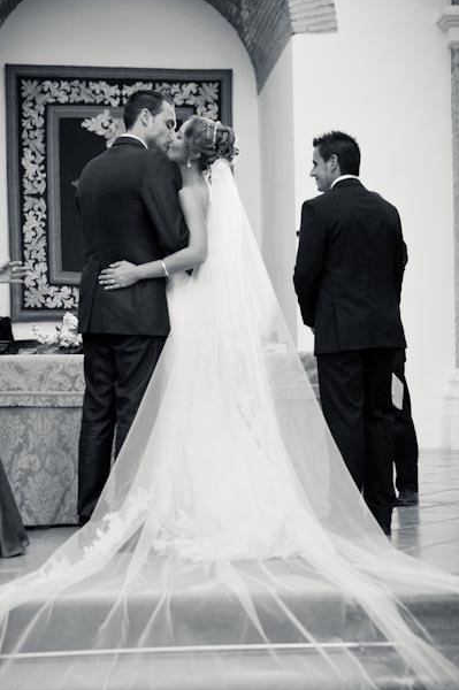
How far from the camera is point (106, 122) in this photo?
33.3 ft

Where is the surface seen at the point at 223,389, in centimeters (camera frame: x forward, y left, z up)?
(377, 2, -16)

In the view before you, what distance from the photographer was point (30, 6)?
1019 cm

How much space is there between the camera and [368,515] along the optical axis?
367cm

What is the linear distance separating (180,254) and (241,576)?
1270mm

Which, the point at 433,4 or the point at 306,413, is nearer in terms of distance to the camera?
the point at 306,413

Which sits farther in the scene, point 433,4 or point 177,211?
point 433,4

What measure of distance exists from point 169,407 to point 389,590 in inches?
42.9

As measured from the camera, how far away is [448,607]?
3.14 meters

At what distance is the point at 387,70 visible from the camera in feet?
30.2

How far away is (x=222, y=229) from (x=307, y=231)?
41 cm

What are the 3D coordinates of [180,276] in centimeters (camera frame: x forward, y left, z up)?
(396, 19, 26)

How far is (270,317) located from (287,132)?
569 cm

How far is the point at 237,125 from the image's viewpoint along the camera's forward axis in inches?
414

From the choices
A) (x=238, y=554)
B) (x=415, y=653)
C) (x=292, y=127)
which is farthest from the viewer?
(x=292, y=127)

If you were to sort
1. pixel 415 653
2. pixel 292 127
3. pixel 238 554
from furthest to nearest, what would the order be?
pixel 292 127, pixel 238 554, pixel 415 653

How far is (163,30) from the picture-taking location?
10.4 meters

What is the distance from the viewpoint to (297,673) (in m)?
2.79

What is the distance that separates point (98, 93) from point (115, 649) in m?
8.07

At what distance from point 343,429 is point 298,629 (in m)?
1.33

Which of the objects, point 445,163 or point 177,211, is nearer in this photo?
point 177,211

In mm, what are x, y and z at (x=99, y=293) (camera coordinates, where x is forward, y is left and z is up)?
(3942, 489, 192)

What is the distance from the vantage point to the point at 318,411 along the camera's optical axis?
154 inches
